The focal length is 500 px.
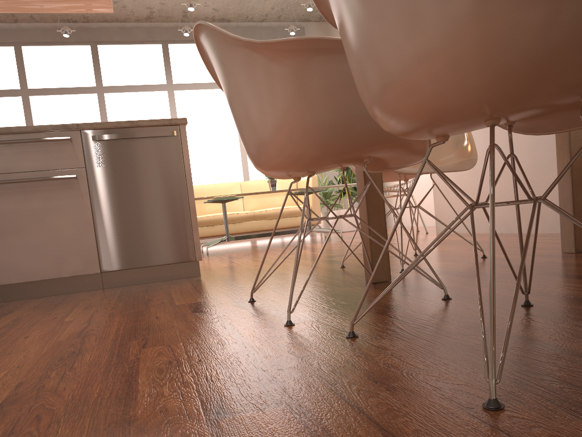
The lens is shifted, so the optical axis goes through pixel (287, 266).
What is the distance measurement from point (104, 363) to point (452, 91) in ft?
2.97

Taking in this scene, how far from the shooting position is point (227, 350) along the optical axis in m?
1.14

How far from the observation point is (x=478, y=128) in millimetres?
920

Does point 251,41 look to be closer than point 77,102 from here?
Yes

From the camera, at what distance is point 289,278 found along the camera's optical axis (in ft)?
7.74

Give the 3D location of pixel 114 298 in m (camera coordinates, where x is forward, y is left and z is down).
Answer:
(2.31, 0.80, 0.14)

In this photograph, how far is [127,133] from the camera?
2722 mm

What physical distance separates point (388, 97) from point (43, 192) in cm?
232

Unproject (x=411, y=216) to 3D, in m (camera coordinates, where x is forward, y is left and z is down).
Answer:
(2.67, -0.66, -0.27)

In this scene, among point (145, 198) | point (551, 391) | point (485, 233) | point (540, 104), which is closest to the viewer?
point (551, 391)

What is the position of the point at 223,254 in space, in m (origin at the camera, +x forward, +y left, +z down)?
(4.77, 0.61, -0.12)

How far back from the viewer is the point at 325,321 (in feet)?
4.38

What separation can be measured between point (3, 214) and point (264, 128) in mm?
1867

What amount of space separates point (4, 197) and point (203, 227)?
3.54 meters

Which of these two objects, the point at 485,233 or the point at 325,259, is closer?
the point at 325,259

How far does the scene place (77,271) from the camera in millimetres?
2721

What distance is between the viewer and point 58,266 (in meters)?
2.69

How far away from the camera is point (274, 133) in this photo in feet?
4.51

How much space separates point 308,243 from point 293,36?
4.54 m

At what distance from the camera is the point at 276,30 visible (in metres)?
8.00

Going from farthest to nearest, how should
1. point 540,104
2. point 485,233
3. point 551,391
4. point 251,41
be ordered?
point 485,233, point 251,41, point 540,104, point 551,391

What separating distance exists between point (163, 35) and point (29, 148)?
5.73m

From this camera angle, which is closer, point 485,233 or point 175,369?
point 175,369
